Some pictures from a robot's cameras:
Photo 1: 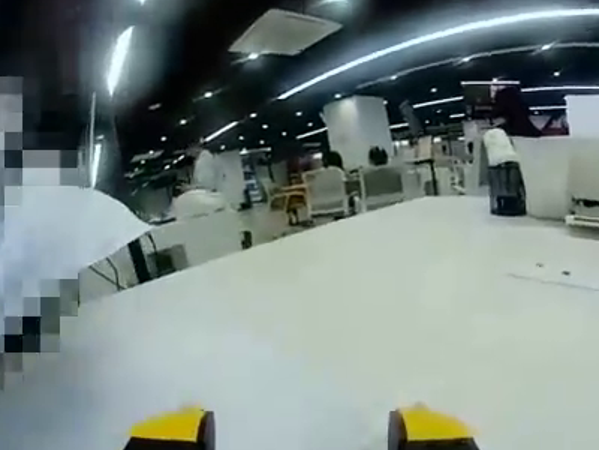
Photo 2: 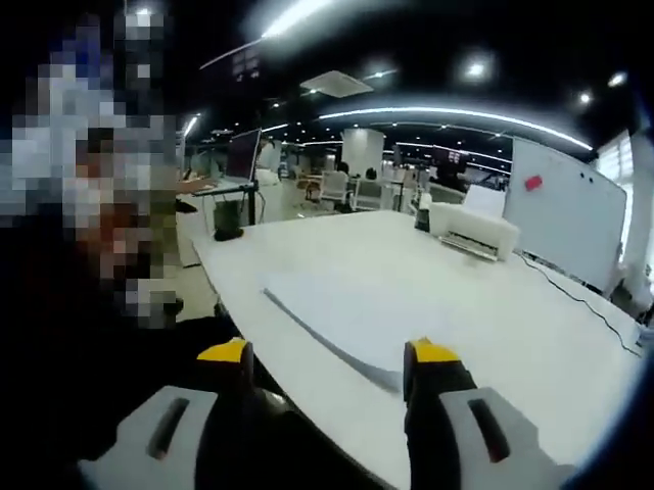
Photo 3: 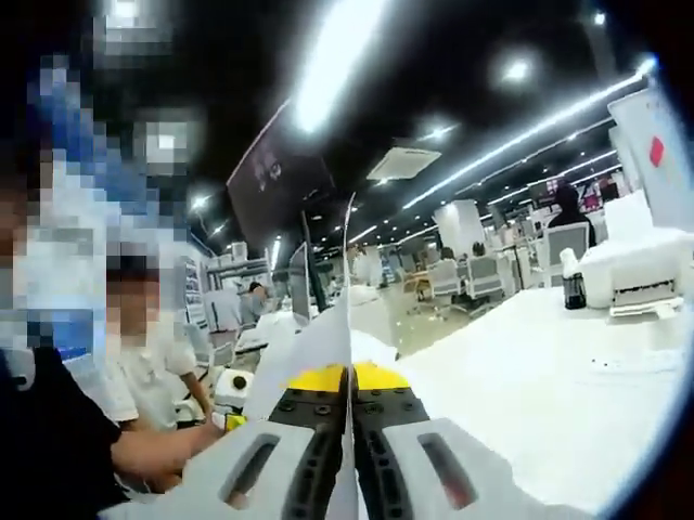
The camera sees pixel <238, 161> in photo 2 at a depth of 0.9 m.
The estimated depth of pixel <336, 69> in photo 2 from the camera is 2.3 m.
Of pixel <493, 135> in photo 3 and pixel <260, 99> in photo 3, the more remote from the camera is pixel <493, 135> in photo 3.
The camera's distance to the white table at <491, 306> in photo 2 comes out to 0.4 m.
